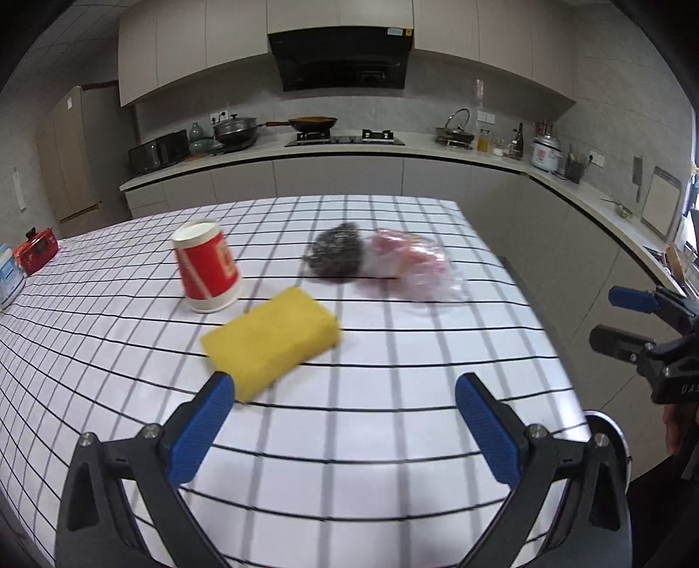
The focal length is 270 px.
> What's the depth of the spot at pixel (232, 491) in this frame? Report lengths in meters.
That's 0.124 m.
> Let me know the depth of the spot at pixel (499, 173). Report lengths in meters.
I'd say 1.362 m.
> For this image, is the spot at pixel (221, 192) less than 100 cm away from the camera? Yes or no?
No
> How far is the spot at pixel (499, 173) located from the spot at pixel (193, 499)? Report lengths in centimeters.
About 190.9 cm.
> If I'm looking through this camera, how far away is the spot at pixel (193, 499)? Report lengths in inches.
Roughly 4.5 in from the viewpoint.
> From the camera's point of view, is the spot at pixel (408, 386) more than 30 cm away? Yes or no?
No
